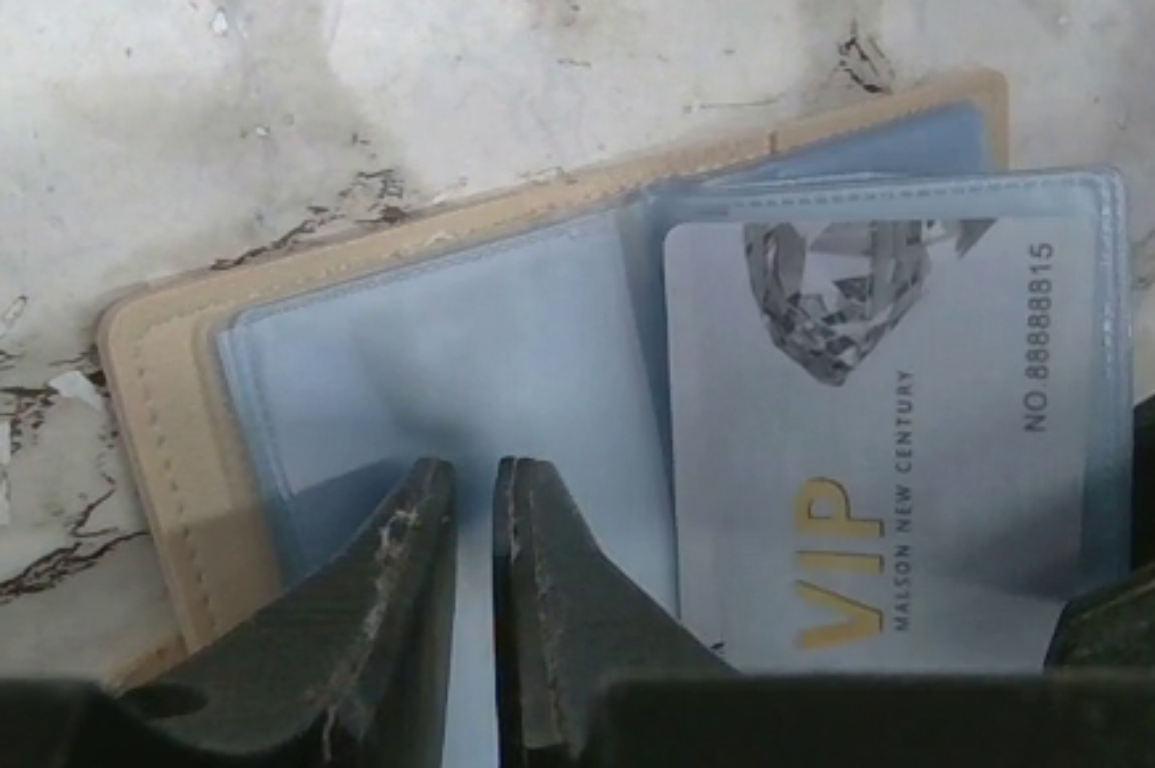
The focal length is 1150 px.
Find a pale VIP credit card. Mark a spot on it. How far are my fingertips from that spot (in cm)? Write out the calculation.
Where the fingertips would meet: pixel (481, 484), depth ≈ 14.9 cm
Pale VIP credit card: pixel (880, 340), depth ≈ 14.7 cm
Ahead = object depth - fingertip depth = 14.7 - 14.9 = -0.2 cm
Right of the fingertips ≈ 5.1 cm
Down from the fingertips ≈ -1.9 cm
Distance = sqrt(ahead^2 + right^2 + down^2) = sqrt((-0.2)^2 + 5.1^2 + (-1.9)^2) = 5.4 cm
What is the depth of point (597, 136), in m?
0.164
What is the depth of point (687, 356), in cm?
16.4
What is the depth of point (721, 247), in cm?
15.7
